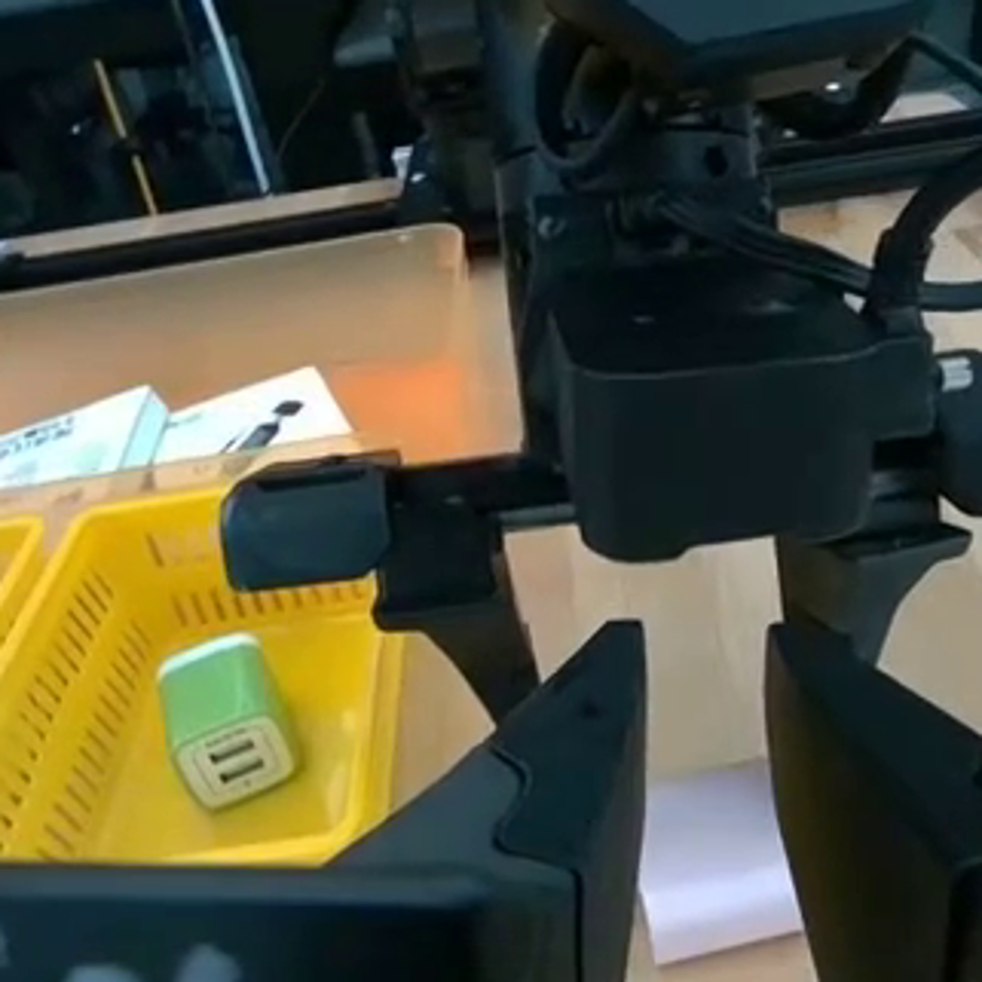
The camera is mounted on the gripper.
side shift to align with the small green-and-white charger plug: left 4.7 in
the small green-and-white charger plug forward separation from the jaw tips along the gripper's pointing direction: 5.6 in
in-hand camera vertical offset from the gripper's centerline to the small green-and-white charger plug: down 4.0 in
